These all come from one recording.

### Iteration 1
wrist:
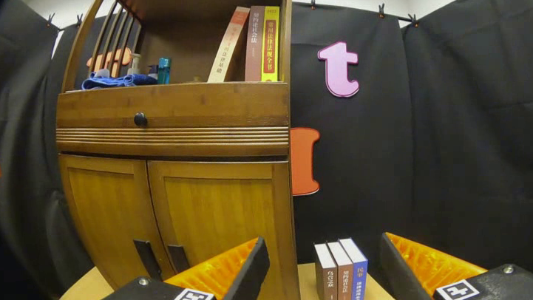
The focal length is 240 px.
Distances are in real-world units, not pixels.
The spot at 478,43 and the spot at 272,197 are 101.3 cm apart.
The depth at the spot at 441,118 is 81.3 cm.
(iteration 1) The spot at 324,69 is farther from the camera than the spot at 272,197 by 49.7 cm.

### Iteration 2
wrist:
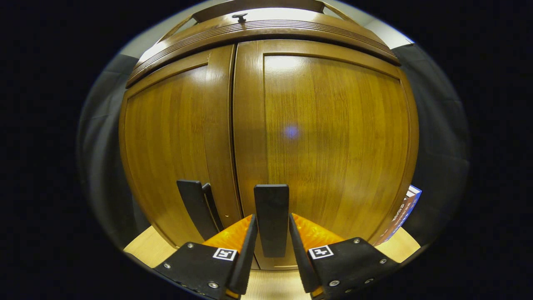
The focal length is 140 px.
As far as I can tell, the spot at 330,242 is 6.9 cm from the camera.
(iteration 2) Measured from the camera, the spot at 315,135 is 13.8 cm away.
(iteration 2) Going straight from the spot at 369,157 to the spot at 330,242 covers 14.5 cm.
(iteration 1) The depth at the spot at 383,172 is 95.3 cm.
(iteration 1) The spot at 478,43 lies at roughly 56.1 cm from the camera.
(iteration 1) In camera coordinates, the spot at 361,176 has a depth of 95.1 cm.
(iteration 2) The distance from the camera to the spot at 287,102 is 13.1 cm.
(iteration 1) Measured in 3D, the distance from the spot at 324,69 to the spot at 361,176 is 55.7 cm.
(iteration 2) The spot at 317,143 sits 14.0 cm from the camera.
